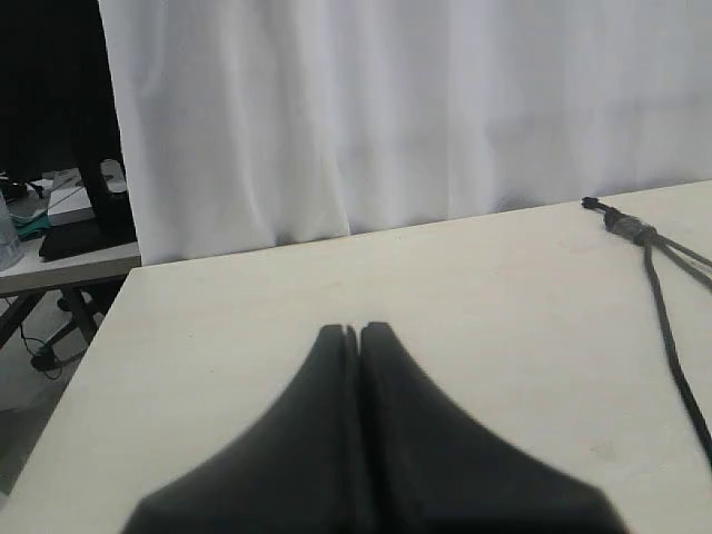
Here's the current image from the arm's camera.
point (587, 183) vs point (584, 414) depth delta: 14 inches.
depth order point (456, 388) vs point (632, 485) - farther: Point (456, 388).
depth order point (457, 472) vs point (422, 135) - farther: Point (422, 135).
